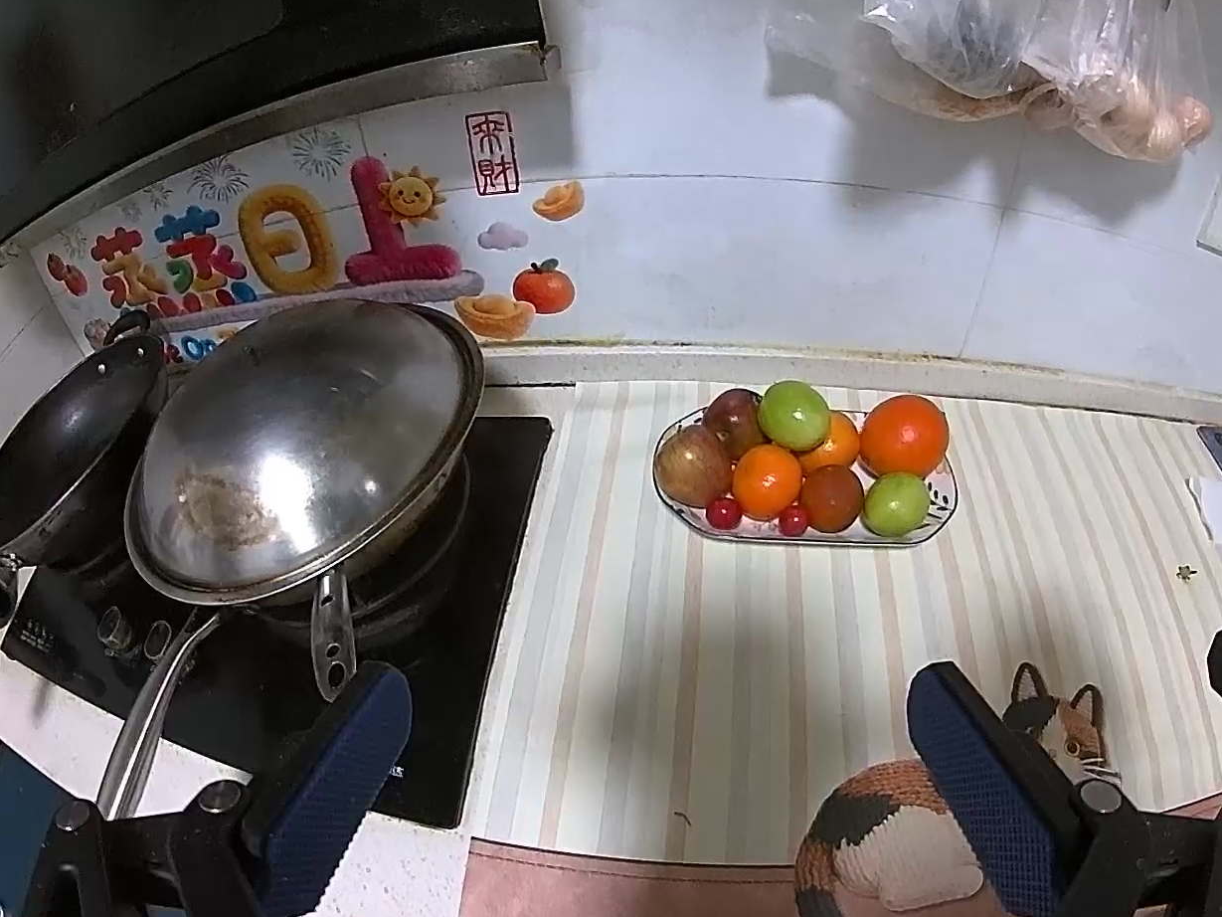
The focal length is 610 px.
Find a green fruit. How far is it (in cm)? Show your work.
Pixel: (794, 412)
Endpoints: (762, 400), (829, 431)
Size in the image = sqrt((829 - 762)**2 + (431 - 400)**2) = 74 px
Real size ~ 6.1 cm
Distance = focal length * real size / size in the image = 610 * 6.1 / 74 = 50.3 cm
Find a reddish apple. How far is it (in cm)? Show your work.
Pixel: (695, 464)
Endpoints: (670, 436), (712, 500)
Size in the image = sqrt((712 - 670)**2 + (500 - 436)**2) = 77 px
Real size ~ 6.2 cm
Distance = focal length * real size / size in the image = 610 * 6.2 / 77 = 49.1 cm
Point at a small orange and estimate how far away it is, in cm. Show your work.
Pixel: (764, 480)
Endpoints: (739, 505), (794, 456)
Size in the image = sqrt((794 - 739)**2 + (505 - 456)**2) = 74 px
Real size ~ 6.0 cm
Distance = focal length * real size / size in the image = 610 * 6.0 / 74 = 49.5 cm
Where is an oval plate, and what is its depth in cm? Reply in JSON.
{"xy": [936, 516], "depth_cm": 49.5}
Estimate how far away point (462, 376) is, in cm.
42.7
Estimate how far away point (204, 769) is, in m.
0.367
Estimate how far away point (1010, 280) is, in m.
0.515
